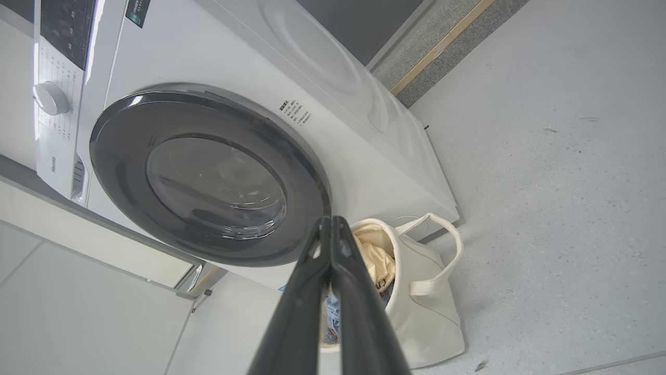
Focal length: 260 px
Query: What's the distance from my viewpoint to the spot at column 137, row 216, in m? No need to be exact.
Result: 0.59 m.
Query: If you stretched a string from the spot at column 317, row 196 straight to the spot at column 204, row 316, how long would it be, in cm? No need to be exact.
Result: 194 cm.
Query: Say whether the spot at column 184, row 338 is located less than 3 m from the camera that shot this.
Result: Yep.
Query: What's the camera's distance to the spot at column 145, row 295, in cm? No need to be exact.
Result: 201 cm.
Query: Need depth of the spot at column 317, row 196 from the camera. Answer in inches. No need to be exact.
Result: 19 in.
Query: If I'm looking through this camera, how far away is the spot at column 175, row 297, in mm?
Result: 2125 mm.
